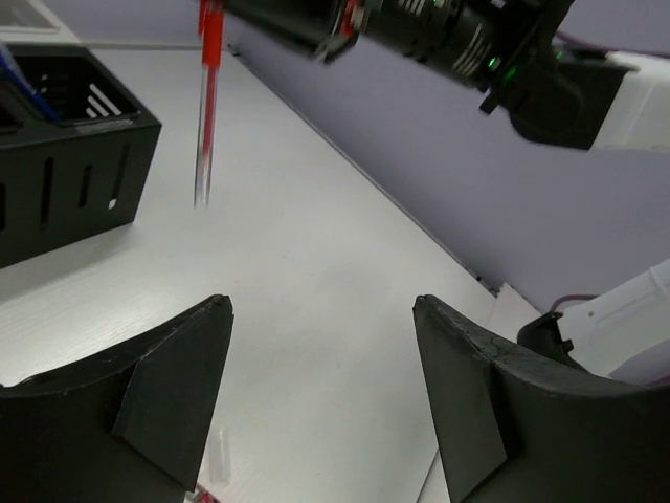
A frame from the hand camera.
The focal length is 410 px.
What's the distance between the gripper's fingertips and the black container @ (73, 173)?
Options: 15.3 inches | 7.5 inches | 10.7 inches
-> 10.7 inches
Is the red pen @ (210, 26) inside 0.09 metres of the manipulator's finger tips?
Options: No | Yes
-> No
